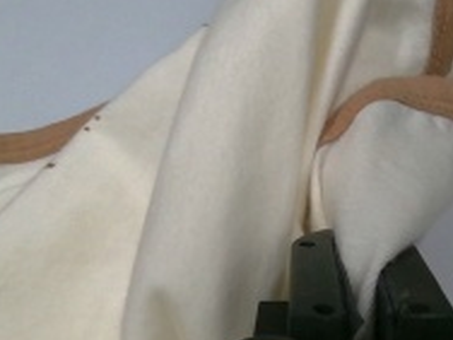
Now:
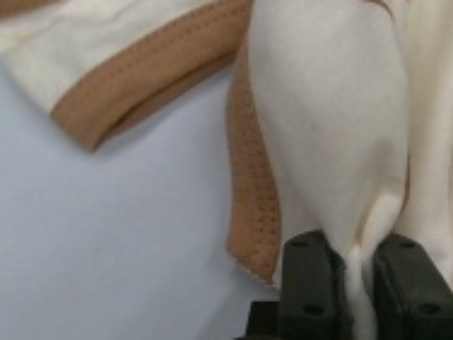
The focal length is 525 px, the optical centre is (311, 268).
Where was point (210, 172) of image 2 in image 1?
out of view
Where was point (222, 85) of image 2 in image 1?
out of view
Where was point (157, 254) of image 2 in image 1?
out of view
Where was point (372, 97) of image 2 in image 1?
out of view
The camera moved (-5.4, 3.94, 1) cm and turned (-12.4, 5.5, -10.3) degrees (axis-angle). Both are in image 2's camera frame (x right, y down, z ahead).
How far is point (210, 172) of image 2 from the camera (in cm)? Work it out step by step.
Same point in image 1: out of view, so can't triangulate
Estimated depth ≈ 12.1 cm
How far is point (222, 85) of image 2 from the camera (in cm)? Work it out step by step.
Same point in image 1: out of view, so can't triangulate
Estimated depth ≈ 11.9 cm
